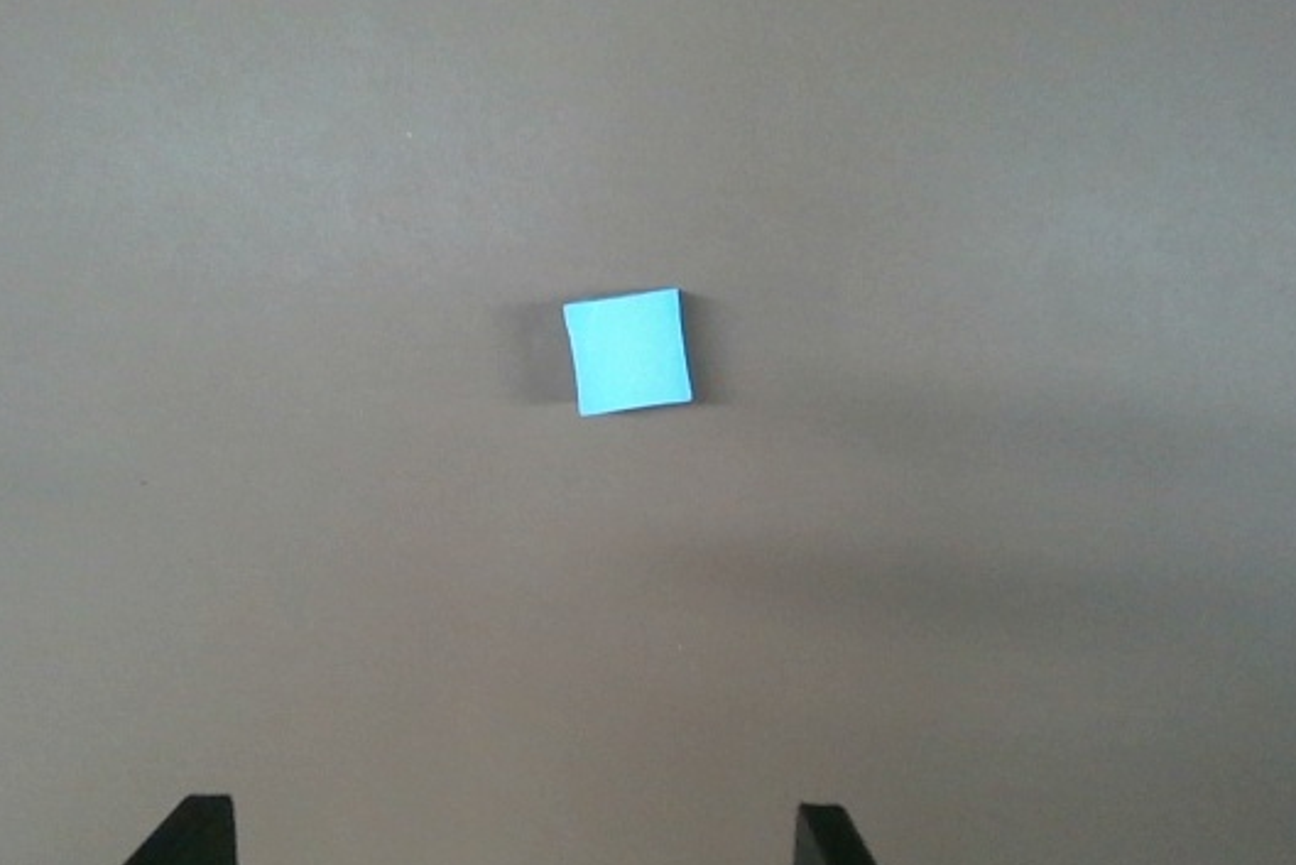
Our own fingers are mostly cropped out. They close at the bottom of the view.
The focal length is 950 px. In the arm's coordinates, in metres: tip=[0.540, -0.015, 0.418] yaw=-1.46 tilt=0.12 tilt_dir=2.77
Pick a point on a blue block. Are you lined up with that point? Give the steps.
Blue block: at (630, 351)
Where the gripper would land: (597, 466)
Offset right in the image ≈ 0.021 m
Offset up in the image ≈ 0.071 m
Image right, in the arm's axes = (cos(yaw), sin(yaw)) = (cos(-1.46), sin(-1.46)) = (0.111, -0.994)
Image up, in the arm's axes = (-sin(yaw), cos(yaw)) = (0.994, 0.111)
Move = offset right * image right + offset up * image up = 0.021 * (0.111, -0.994) + 0.071 * (0.994, 0.111) = (0.073, -0.013) m
Target = tip + move = (0.540, -0.015) + (0.073, -0.013) = (0.613, -0.028) m
Distance to move = sqrt(0.073^2 + (-0.013)^2) = 0.074 m
Lined up (within 0.02 m)? 0.074 >= 0.02, so no
